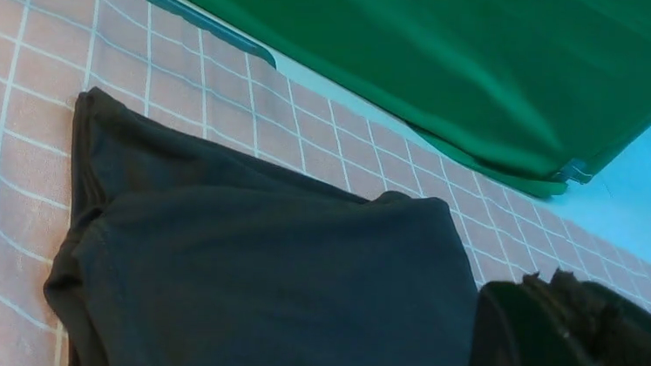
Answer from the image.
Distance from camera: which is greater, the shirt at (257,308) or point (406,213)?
Point (406,213)

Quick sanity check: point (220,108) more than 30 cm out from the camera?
Yes

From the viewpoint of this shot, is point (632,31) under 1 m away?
Yes

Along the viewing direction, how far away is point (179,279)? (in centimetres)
42.1 cm

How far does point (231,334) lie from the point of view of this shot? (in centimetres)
41.6 cm

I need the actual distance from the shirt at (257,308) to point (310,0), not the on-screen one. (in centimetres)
32.1 cm

